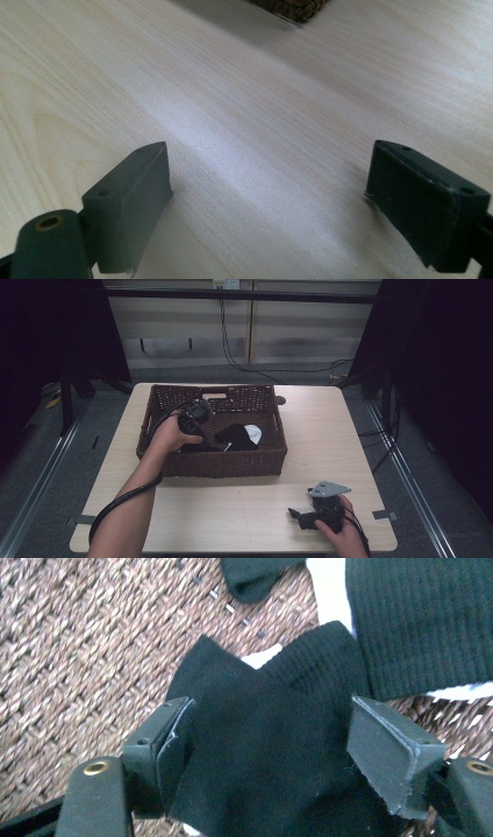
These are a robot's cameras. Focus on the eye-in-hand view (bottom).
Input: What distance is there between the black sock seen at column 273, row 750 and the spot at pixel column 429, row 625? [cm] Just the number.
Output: 9.1
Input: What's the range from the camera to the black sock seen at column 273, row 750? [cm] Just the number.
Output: 11.4
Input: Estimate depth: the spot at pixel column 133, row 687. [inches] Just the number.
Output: 5.7
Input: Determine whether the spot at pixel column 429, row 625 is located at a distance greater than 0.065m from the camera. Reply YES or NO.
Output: YES
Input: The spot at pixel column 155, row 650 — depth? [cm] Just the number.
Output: 14.4
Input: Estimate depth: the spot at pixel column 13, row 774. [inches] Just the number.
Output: 5.6
